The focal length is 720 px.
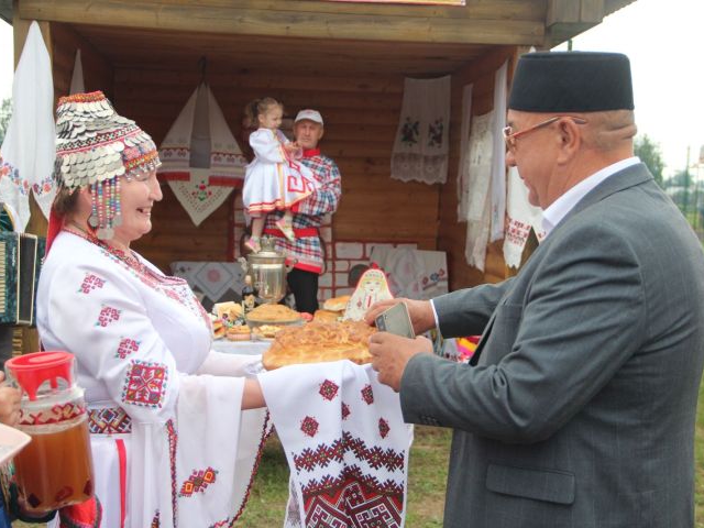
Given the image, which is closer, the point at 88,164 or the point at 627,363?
the point at 627,363

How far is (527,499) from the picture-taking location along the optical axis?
5.41ft

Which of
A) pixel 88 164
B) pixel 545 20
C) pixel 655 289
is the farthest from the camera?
pixel 545 20

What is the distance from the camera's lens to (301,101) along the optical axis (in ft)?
28.4

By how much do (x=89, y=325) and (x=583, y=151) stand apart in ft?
4.67

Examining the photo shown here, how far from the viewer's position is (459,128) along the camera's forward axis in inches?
328

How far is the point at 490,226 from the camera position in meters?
6.89

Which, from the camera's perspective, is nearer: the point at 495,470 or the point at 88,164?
the point at 495,470

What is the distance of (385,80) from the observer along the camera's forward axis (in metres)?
8.70

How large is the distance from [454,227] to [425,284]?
0.77 meters

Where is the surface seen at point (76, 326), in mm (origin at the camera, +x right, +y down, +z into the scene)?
(-798, 180, 2090)

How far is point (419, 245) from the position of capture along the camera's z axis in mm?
9085

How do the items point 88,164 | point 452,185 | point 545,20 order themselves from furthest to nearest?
point 452,185 > point 545,20 > point 88,164

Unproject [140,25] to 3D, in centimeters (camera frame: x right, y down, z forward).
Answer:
(-167, -188, 569)

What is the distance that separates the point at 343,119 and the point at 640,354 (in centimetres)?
752

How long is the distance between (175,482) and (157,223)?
6.80m

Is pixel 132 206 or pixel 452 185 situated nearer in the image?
pixel 132 206

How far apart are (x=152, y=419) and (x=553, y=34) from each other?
5.15 meters

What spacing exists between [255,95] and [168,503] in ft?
22.8

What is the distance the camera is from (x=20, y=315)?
4.60 metres

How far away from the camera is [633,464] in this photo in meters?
1.59

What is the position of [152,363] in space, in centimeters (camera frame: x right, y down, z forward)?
(-59, 30, 215)

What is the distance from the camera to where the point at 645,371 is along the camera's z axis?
1.55m
